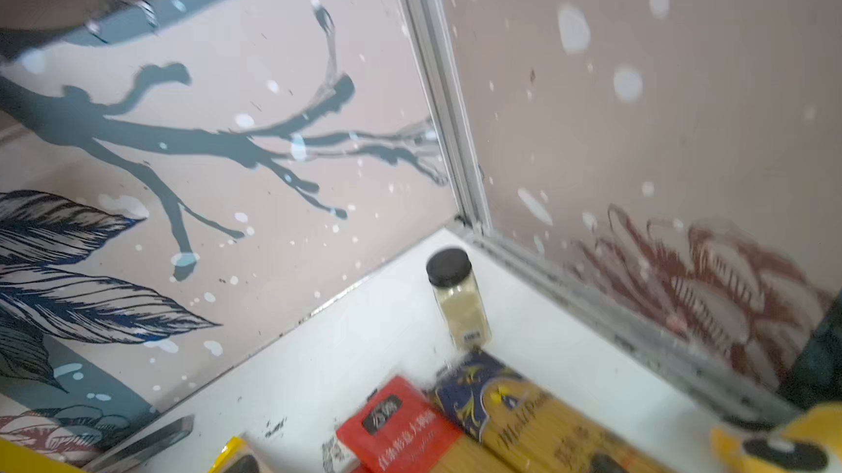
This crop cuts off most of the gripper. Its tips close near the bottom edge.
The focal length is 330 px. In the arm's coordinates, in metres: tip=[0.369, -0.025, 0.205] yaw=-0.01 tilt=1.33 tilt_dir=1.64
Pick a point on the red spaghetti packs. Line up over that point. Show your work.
Red spaghetti packs: pixel (399, 453)
Spot straight below the gripper: below the image
Gap right in the image ~ -0.080 m
Gap up in the image ~ 0.082 m
Image right, in the arm's axes = (cos(yaw), sin(yaw)) = (cos(-0.01), sin(-0.01)) = (1.000, -0.010)
Image up, in the arm's axes = (-sin(yaw), cos(yaw)) = (0.010, 1.000)
Move = gap right * image right + gap up * image up = -0.080 * (1.000, -0.010) + 0.082 * (0.010, 1.000) = (-0.079, 0.083) m
Goal = tip + move = (0.369, -0.025) + (-0.079, 0.083) = (0.290, 0.058) m
Length of the move = sqrt((-0.079)**2 + 0.083**2) = 0.115 m
Lined up already (within 0.02 m)? 0.115 >= 0.02, so no
